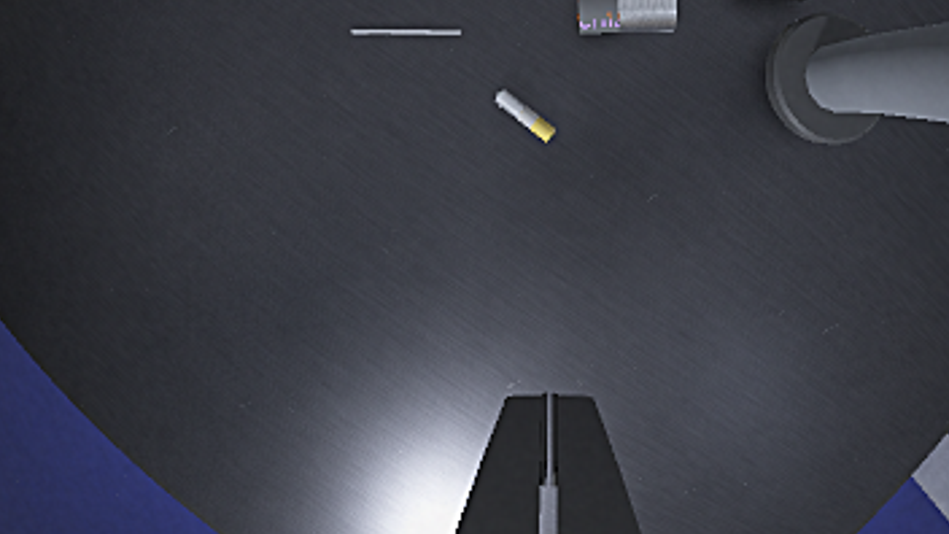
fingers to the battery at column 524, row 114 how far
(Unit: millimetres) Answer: Around 276 millimetres.
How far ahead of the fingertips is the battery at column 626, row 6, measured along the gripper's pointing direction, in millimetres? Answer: Around 275 millimetres.
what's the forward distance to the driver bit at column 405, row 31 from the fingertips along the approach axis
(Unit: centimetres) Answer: Around 30.5 centimetres.
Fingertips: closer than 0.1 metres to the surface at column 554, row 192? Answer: No.
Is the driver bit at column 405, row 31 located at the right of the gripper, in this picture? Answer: No.
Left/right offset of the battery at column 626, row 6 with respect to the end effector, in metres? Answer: Right: 0.047 metres.
